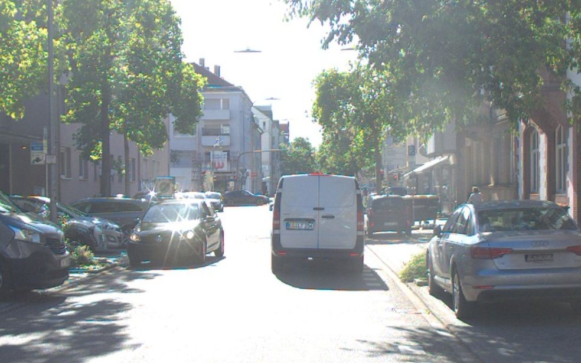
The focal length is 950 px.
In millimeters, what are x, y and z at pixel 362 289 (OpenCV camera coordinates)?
(1179, 1691, 15664)

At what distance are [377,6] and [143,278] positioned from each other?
256 inches

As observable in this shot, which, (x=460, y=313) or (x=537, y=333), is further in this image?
(x=460, y=313)

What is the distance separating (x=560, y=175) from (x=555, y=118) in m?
1.78

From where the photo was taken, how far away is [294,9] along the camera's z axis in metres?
17.3

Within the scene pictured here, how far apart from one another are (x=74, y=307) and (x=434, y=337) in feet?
18.2

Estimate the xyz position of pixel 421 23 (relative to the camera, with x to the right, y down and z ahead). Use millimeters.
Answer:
(2176, -2501, 15845)

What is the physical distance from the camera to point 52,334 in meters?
10.9

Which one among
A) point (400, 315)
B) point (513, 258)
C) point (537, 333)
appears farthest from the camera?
point (400, 315)

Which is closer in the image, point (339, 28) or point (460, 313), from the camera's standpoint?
point (460, 313)

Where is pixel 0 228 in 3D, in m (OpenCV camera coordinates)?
(-4.37, 0.67, 14.36)

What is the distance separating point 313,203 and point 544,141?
15.0 m

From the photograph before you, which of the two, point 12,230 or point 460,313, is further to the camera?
point 12,230

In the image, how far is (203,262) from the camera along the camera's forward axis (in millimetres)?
21779

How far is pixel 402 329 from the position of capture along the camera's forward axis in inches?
438

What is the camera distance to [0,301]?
1435 centimetres

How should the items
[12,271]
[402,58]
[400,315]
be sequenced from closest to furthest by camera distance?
[400,315]
[12,271]
[402,58]

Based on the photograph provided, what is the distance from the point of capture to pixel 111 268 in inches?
809

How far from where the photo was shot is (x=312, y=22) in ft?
56.1

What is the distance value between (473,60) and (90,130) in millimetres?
27206

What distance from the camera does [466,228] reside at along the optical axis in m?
12.9

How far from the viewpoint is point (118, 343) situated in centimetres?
1009

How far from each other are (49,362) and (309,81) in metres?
33.8
